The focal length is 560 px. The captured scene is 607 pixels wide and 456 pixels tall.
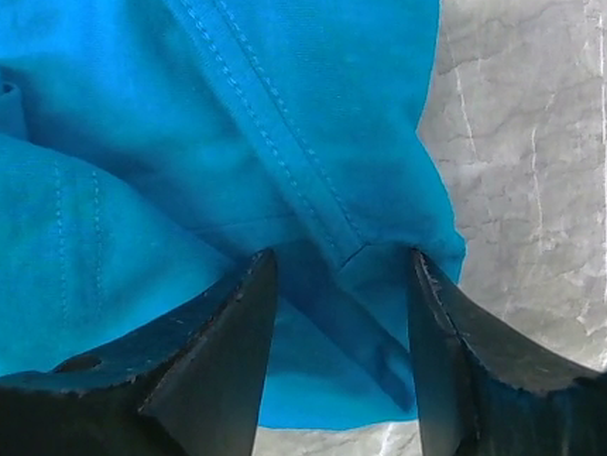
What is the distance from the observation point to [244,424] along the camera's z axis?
116 mm

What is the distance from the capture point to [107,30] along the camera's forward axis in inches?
4.98

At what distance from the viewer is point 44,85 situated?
0.13m

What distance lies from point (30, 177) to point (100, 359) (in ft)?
0.17

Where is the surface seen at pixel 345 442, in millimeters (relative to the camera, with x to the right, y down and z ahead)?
(14, 69, 182)

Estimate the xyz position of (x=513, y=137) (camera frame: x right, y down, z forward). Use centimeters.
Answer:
(6.0, -2.6, 15.2)

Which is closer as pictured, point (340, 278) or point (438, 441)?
point (438, 441)

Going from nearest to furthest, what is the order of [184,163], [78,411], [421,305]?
[78,411]
[421,305]
[184,163]

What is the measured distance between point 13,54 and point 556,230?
0.15 metres

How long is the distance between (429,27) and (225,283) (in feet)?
0.25

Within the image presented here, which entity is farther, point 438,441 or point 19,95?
point 19,95

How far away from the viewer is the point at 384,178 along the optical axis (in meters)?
0.14

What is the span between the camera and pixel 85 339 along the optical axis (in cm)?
12.9

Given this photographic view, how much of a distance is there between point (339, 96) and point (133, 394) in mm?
87

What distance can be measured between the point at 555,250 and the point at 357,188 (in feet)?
0.23

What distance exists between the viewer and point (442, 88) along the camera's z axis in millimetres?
145

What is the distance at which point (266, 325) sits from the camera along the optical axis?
0.449ft

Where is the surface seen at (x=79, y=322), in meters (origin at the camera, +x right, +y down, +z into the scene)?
(-0.049, 0.021, 0.128)

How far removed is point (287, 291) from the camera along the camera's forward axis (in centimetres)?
15.3

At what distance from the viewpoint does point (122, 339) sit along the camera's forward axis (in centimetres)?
9.4

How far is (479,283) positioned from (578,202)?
39mm

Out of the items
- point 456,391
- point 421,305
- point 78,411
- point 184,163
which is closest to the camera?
point 78,411

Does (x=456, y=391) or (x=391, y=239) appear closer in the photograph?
(x=456, y=391)
